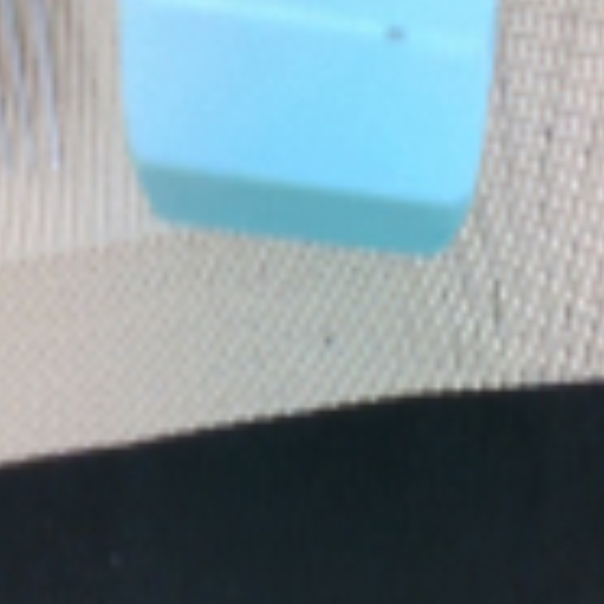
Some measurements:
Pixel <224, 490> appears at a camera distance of 22.0 cm.
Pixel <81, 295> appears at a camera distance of 20.2 cm.
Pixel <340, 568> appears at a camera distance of 22.8 cm.
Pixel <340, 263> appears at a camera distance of 19.4 cm.
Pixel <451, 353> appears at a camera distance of 19.9 cm.
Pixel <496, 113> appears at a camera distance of 18.1 cm.
